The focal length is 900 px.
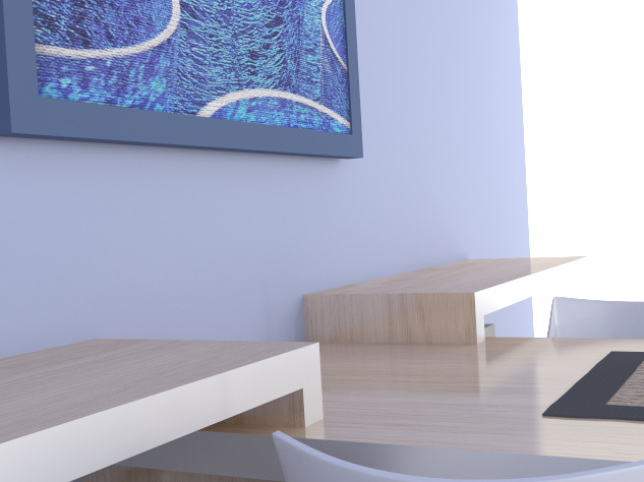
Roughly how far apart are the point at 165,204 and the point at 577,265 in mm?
1712

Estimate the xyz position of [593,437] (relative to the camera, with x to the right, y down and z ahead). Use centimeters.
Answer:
(37, 27, 121)

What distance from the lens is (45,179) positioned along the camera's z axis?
5.09 feet

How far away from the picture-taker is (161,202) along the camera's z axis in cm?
182

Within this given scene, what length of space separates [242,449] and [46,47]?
0.72 m

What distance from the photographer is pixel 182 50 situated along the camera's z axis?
5.88 feet

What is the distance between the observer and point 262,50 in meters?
2.06

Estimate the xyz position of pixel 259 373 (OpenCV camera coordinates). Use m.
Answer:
(-0.09, 0.19, 1.27)

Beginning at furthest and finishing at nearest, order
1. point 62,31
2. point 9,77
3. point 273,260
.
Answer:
point 273,260
point 62,31
point 9,77

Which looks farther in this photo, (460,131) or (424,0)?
(460,131)

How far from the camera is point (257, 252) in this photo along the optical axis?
2137 millimetres

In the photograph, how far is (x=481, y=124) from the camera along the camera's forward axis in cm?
366

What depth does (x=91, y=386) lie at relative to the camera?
3.76 ft

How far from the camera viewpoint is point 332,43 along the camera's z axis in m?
2.36

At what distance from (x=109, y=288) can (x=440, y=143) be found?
1807 millimetres

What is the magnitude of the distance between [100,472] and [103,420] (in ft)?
2.10

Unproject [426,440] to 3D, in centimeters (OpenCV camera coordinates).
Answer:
(15, 28, 125)

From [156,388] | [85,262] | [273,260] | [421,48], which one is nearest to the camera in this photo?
[156,388]

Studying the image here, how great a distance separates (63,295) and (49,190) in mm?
183

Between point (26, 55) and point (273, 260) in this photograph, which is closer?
point (26, 55)

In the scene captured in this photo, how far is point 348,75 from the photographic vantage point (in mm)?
2440

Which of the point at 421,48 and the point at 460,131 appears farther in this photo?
the point at 460,131

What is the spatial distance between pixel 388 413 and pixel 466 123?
7.32 ft
